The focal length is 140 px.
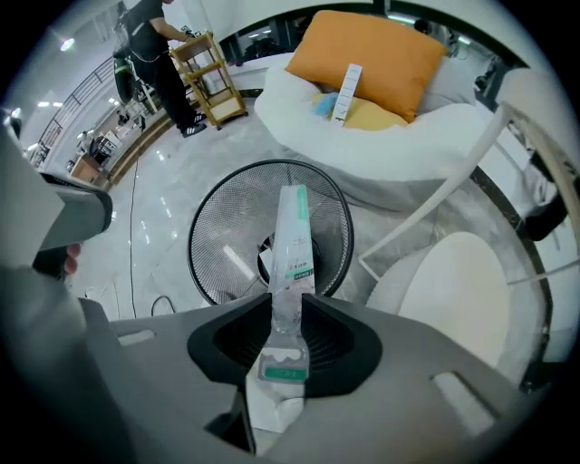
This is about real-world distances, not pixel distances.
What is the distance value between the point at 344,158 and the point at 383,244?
0.24 meters

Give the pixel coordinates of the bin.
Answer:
(232,236)

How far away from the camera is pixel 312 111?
1.184ft

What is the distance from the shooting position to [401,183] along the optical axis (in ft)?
0.92

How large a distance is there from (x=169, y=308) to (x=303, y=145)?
751mm

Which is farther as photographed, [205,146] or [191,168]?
[205,146]

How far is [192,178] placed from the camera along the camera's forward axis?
2.116ft

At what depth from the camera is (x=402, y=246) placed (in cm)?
36.0

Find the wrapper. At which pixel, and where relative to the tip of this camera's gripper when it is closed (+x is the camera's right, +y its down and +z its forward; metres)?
(295, 245), offset (0.015, -0.036, 0.031)

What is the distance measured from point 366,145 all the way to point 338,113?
0.14 m

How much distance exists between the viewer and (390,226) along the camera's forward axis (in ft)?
1.28

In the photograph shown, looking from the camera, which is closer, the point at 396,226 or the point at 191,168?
the point at 396,226

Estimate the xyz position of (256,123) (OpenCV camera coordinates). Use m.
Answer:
(-0.206, -0.703, 0.779)

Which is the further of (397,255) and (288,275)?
(397,255)

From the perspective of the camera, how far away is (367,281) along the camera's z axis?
0.34 m

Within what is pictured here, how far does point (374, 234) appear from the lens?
15.42 inches

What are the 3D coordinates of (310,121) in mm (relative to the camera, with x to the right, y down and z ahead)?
(71, -331, 360)

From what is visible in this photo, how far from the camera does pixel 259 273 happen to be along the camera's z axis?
1.280 ft

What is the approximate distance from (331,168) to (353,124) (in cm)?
16.5
